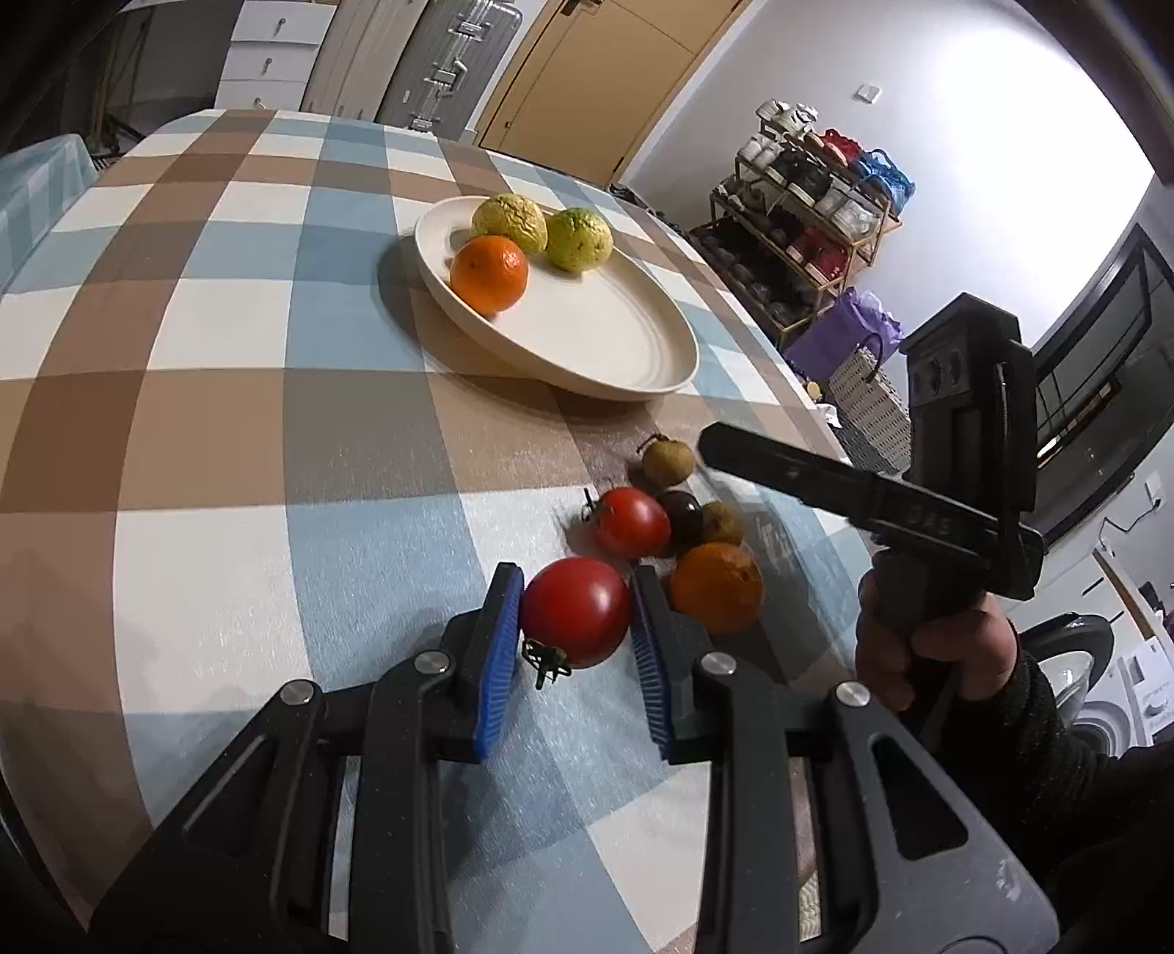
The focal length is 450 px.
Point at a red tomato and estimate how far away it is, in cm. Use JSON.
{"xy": [577, 611], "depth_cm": 10.9}
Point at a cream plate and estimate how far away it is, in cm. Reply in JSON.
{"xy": [610, 346], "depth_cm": 28.5}
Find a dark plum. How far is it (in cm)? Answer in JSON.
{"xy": [681, 518], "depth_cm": 19.6}
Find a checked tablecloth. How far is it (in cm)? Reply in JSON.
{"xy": [221, 368], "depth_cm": 13.8}
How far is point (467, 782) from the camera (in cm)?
10.6
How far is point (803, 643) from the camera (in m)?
0.216
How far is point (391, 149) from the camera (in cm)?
33.7
